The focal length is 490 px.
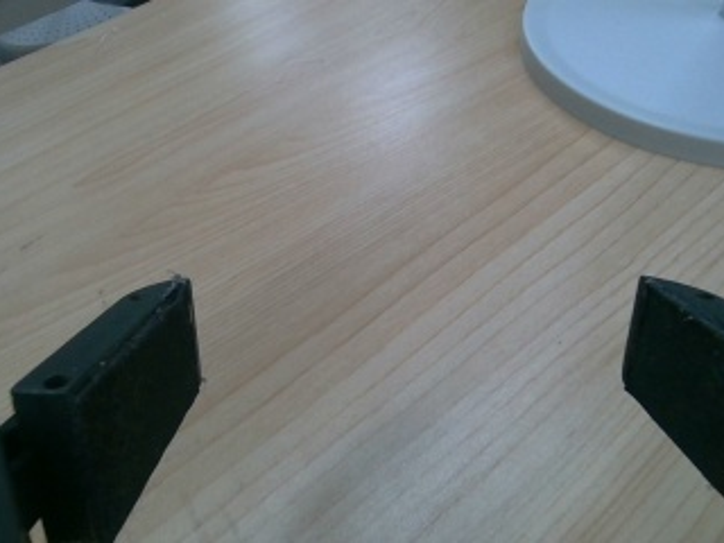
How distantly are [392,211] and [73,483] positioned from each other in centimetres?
16.8

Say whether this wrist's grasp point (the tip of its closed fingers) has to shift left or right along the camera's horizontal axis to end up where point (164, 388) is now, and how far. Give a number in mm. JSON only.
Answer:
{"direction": "left", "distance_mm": 42}

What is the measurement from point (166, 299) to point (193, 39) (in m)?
0.310

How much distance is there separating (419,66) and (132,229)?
0.579ft

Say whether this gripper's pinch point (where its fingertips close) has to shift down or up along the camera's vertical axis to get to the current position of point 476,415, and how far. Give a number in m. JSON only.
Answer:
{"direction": "down", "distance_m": 0.038}

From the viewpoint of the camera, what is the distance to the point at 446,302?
182 millimetres

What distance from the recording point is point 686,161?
0.681 feet

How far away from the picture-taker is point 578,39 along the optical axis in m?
0.256

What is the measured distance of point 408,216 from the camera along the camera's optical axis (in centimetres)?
21.0

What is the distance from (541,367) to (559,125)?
12.8 centimetres

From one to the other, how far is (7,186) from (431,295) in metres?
0.239

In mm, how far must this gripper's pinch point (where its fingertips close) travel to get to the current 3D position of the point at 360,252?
90

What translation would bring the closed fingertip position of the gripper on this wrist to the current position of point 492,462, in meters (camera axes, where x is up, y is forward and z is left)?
(-0.049, 0.032, -0.030)

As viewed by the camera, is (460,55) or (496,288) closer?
(496,288)

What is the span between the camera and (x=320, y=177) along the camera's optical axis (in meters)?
0.232

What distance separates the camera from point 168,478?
0.156 m

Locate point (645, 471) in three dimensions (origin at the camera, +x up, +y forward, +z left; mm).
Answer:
(-57, 139, -80)

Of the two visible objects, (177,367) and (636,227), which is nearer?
(177,367)

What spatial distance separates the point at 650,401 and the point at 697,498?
0.224ft

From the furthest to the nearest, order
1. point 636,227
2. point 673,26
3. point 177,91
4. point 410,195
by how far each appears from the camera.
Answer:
point 177,91 > point 673,26 > point 410,195 > point 636,227

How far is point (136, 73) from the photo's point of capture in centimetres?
31.8

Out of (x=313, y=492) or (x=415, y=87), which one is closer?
(x=313, y=492)

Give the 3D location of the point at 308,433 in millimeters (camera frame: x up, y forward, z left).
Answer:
(-52, 159, 17)

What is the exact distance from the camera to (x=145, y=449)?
0.076 meters

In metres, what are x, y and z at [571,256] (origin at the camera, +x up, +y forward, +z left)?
(0.006, 0.186, -0.079)

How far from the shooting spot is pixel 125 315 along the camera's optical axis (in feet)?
0.259

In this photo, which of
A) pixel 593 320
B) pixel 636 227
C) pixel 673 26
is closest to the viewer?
pixel 593 320
